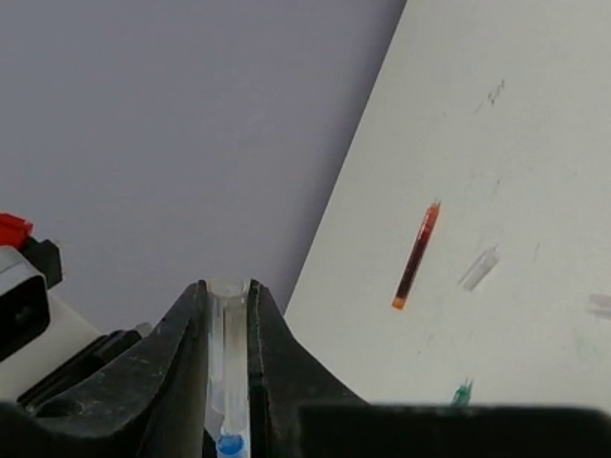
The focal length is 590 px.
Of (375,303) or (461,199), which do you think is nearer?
(461,199)

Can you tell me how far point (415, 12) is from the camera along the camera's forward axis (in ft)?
2.629

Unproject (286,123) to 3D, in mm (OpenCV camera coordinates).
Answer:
(-27, -146, 815)

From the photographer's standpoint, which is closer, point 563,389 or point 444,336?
point 563,389

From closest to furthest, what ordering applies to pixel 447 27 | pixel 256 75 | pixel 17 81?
pixel 17 81 < pixel 447 27 < pixel 256 75

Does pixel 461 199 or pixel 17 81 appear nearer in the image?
pixel 461 199

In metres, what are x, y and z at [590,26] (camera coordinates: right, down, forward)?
(0.247, -0.177, 0.533)

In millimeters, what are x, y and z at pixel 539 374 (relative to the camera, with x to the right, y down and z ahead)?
(177, 111, 464)

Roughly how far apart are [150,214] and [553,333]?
1.627 feet

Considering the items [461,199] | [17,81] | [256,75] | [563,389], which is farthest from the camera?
[256,75]

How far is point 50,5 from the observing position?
26.19 inches

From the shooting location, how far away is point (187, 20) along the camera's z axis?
2.414 ft

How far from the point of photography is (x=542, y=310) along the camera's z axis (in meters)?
0.480

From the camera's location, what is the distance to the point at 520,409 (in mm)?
36

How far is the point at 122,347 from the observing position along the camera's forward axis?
0.249 m

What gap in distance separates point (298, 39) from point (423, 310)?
41.6 cm

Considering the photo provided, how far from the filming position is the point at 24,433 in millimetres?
38

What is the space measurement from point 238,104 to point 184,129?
81mm

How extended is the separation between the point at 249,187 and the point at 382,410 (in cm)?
77.9

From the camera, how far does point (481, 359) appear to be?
1.692 ft

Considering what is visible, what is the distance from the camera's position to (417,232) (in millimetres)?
645

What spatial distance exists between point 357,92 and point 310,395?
2.640 feet

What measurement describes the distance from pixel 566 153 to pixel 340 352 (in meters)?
0.327
